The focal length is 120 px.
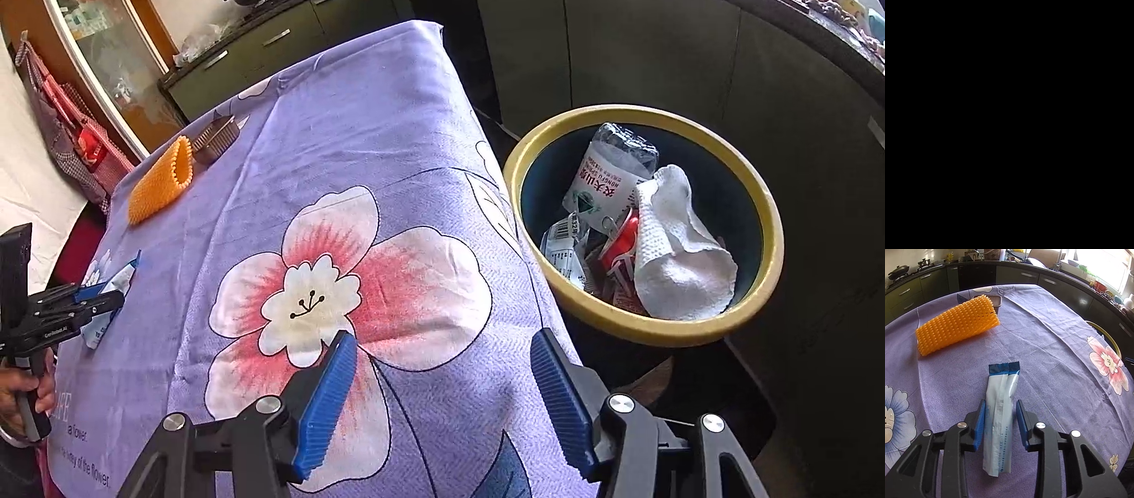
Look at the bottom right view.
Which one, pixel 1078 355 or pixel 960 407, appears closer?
pixel 960 407

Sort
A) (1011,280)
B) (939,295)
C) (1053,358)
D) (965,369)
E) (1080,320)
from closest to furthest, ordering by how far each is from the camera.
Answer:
(965,369) < (1053,358) < (1080,320) < (1011,280) < (939,295)

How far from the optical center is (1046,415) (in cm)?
13.0

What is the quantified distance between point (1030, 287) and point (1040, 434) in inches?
17.40

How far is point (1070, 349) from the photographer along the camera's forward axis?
200 mm

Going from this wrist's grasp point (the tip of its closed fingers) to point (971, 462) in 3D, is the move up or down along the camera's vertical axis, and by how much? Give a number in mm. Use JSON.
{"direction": "down", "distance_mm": 56}

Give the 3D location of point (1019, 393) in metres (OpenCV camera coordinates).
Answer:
(0.012, 0.024, 0.142)

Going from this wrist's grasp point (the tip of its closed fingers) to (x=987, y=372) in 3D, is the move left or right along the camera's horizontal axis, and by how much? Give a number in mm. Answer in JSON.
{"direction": "left", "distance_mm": 19}

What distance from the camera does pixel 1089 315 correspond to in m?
0.595

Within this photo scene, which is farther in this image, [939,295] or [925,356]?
[939,295]

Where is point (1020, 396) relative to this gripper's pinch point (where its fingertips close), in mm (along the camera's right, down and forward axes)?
(23, -8, 10)

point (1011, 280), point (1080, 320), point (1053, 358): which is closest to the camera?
point (1053, 358)

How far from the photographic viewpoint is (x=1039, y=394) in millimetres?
145

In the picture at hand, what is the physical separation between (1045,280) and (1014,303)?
2.048 ft

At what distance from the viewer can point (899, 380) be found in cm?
12.3

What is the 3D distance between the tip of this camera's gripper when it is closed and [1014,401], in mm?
17

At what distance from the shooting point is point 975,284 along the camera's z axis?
954 mm

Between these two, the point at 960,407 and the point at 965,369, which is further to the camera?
the point at 965,369

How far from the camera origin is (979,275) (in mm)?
841

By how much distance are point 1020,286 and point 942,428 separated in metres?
0.433

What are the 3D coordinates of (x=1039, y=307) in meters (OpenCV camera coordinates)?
(0.085, -0.179, 0.279)

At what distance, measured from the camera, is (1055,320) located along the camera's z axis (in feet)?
0.831

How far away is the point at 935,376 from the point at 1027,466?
0.519ft

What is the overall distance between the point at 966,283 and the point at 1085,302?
121.3 centimetres

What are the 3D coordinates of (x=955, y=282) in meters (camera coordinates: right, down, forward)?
(-0.663, -1.175, 1.061)

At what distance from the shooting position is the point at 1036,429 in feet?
0.250

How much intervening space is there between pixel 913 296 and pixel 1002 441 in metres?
1.705
